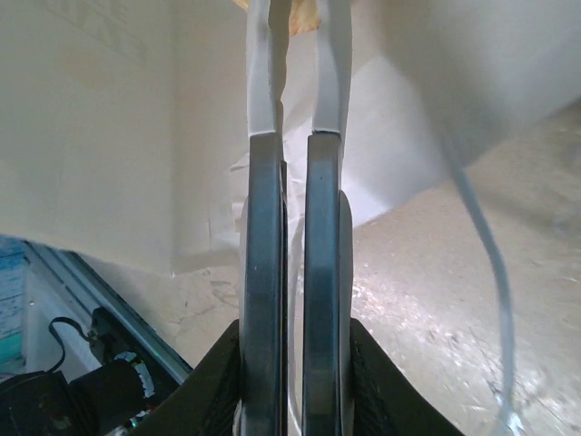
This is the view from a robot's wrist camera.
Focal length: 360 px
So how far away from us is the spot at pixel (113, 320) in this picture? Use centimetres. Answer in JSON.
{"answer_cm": 41.2}
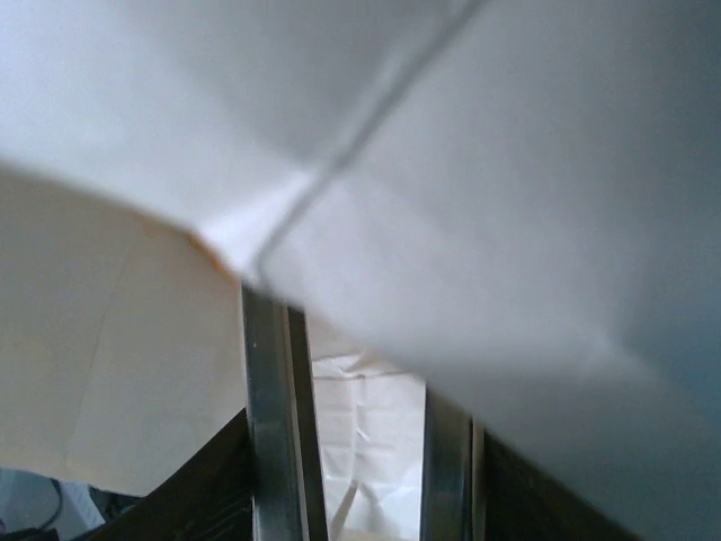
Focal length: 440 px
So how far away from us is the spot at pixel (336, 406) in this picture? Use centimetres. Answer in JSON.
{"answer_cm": 18.4}
